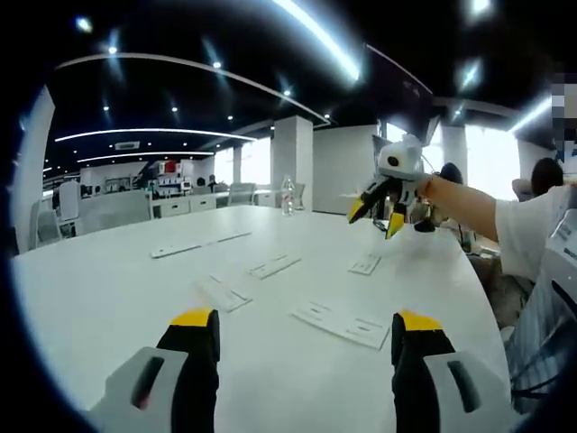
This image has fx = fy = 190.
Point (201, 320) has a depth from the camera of 3 in.
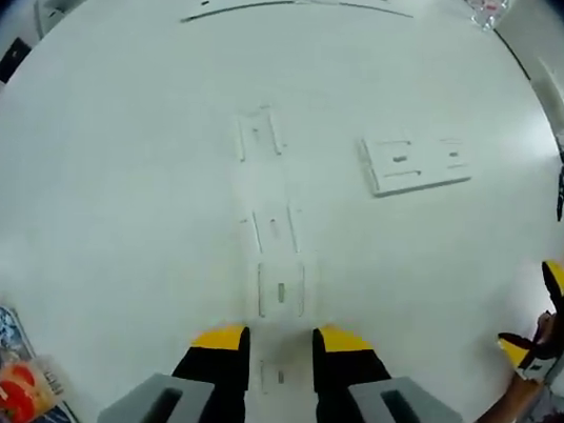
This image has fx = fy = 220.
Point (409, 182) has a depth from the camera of 5 in.
